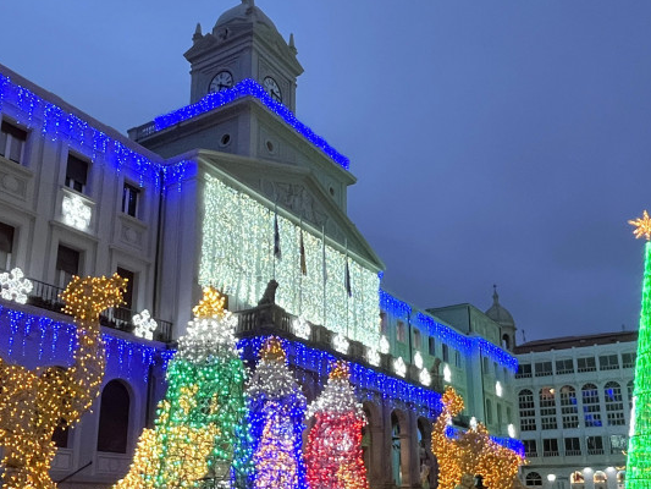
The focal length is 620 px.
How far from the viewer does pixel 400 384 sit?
95.2ft

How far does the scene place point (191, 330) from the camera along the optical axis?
8329 millimetres

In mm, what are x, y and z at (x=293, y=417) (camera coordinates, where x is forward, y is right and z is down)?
(9111, -476, 2603)

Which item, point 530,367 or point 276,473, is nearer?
point 276,473

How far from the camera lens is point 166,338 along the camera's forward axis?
2215cm

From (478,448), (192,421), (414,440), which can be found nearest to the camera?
(192,421)

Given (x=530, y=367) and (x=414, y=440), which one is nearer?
(x=414, y=440)

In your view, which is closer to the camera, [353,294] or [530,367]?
[353,294]

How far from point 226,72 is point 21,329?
65.8 ft

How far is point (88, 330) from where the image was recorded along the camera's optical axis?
846cm

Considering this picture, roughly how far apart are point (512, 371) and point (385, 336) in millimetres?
21660

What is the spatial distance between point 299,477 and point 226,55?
95.1ft

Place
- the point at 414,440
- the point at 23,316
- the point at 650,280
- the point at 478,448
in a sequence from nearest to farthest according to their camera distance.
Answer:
1. the point at 478,448
2. the point at 23,316
3. the point at 650,280
4. the point at 414,440

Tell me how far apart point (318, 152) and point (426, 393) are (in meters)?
13.8

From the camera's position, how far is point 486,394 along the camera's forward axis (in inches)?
1851

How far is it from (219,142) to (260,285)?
8.27 meters

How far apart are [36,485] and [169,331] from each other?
14822 mm

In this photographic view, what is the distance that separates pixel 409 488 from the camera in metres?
25.0

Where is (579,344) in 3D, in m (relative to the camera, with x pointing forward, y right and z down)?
(69.56, 28.39, 11.28)

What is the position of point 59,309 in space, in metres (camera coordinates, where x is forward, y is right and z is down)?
(18.84, -8.18, 2.03)

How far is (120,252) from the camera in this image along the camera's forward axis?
72.8 feet

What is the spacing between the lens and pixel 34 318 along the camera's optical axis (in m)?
18.0

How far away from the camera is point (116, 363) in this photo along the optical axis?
798 inches
